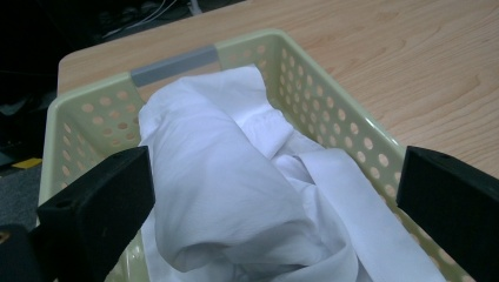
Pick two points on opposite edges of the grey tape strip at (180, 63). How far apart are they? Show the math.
True size ≈ 7.9 cm
Endpoints: (132, 79), (217, 51)
Apparent size = sqrt((217 - 132)^2 + (79 - 51)^2) = 89 px
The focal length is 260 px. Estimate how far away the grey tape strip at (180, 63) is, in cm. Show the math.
Distance from the camera = focal length * true size / apparent size = 260 * 7.9 / 89 = 23.1 cm
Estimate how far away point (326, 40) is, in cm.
36.5
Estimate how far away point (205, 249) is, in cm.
12.3
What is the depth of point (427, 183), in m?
0.078
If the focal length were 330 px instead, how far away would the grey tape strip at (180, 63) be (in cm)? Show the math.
Distance from the camera = focal length * true size / apparent size = 330 * 7.9 / 89 = 29.3 cm
